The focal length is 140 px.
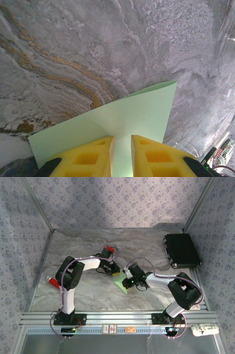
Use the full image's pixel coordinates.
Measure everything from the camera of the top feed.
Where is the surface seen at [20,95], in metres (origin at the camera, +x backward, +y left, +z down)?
(-0.049, 0.034, 0.002)

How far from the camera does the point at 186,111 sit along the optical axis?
0.165 m

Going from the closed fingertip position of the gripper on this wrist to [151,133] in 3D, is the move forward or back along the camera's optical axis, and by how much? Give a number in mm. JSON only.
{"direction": "forward", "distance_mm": 30}

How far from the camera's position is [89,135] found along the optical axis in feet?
0.253

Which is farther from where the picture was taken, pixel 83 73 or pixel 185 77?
pixel 185 77

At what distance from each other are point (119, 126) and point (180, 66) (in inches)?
2.78

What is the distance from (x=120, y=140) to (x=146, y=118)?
0.026m

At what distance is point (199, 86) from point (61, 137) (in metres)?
0.157

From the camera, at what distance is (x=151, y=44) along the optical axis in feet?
0.276

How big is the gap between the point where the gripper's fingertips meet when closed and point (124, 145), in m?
0.011

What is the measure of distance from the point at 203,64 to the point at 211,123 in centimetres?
19.3

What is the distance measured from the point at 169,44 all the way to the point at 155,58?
1.6 cm

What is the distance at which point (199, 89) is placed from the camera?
0.166 m

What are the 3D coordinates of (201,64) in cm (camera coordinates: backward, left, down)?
(-14.5, -8.3, -2.4)

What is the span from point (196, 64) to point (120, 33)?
100mm

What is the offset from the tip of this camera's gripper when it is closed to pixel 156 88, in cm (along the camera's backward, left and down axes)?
(-0.9, -2.5, -3.5)

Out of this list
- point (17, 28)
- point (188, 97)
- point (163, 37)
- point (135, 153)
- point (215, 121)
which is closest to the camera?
point (17, 28)

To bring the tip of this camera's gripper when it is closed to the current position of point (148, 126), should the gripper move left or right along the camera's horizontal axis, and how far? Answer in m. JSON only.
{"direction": "right", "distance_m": 0.022}

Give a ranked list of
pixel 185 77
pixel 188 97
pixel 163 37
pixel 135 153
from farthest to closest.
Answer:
pixel 188 97, pixel 185 77, pixel 163 37, pixel 135 153

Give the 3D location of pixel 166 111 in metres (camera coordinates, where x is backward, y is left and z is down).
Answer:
(-0.125, -0.041, 0.020)

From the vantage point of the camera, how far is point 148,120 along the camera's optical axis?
11.1 cm

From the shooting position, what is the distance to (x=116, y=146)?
9.7 cm

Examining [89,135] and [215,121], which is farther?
[215,121]

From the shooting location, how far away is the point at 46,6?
45mm

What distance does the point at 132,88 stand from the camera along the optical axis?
0.087 metres

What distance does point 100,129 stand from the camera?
0.081 m

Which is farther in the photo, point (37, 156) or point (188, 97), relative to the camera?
point (188, 97)
